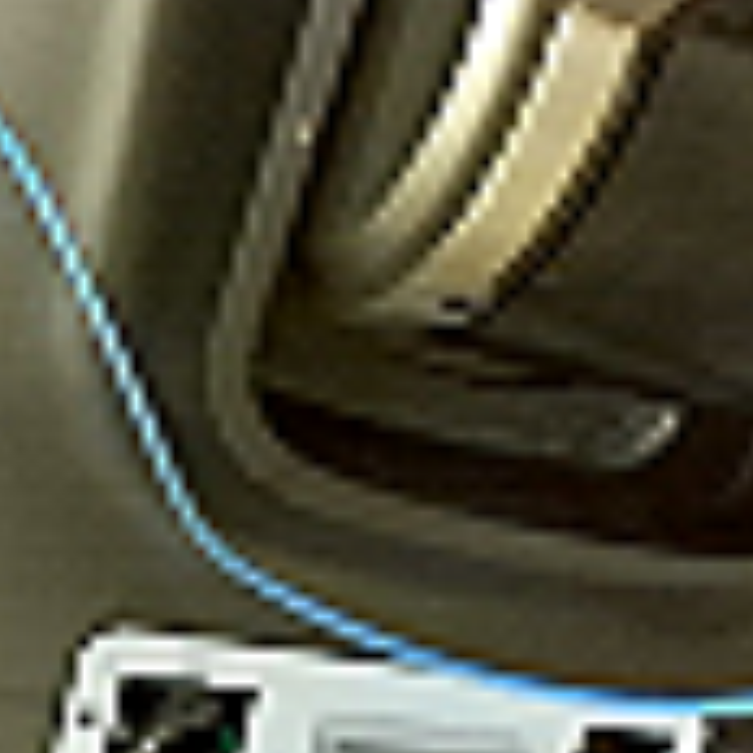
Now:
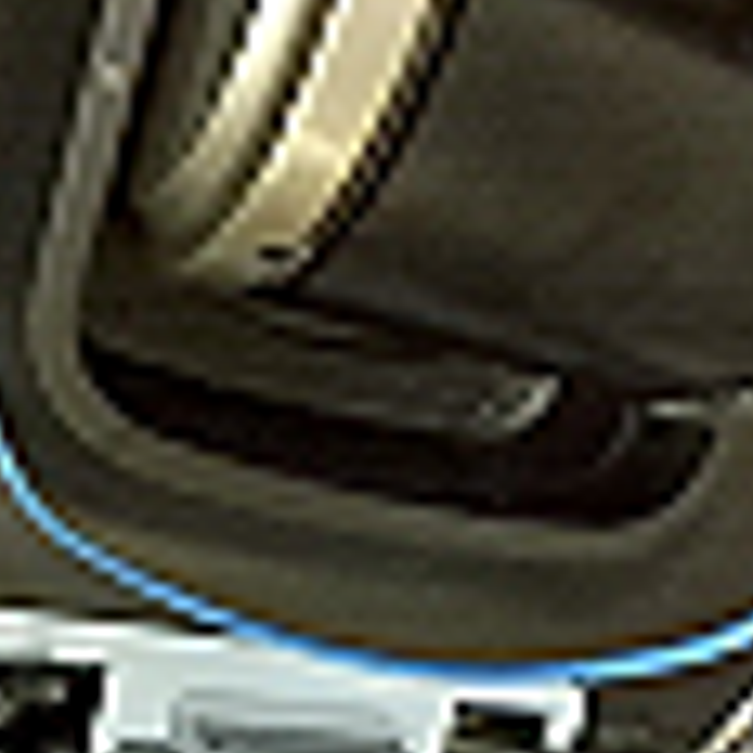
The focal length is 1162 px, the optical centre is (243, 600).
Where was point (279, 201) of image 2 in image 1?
[469, 252]
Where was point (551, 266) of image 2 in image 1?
[722, 309]
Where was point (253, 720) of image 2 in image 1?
[398, 746]
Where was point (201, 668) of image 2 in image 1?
[350, 693]
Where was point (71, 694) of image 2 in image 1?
[222, 718]
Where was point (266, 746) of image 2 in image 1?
out of view
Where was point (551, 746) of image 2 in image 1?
out of view
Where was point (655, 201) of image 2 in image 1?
out of view
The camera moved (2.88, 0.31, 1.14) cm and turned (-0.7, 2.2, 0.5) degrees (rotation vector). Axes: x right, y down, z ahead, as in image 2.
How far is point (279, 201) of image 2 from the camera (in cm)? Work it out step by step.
Same point in image 1: (469, 252)
Lens distortion: small
Without the rotation = (469, 252) rotated by (0.7, -2.2, -0.5) degrees = (421, 237)
Shift in x = 421 - 279 = 142 px
Pixels from centre = 421 - 243 = 178 px
Depth = (focal length * move right - pixels from centre * move ahead) / shift = (1162 * 2.88 - 178 * 1.14) / 142 = (3346.56 - 202.92) / 142 = 3143.64 / 142 = 22.1 cm
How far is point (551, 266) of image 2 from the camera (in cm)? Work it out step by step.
Same point in image 1: (722, 309)
Lens distortion: small
Without the rotation = (722, 309) rotated by (0.7, -2.2, -0.5) degrees = (669, 294)
Shift in x = 669 - 551 = 118 px
Pixels from centre = 669 - 243 = 426 px
Depth = (focal length * move right - pixels from centre * move ahead) / shift = (1162 * 2.88 - 426 * 1.14) / 118 = (3346.56 - 485.64) / 118 = 2860.92 / 118 = 24.2 cm
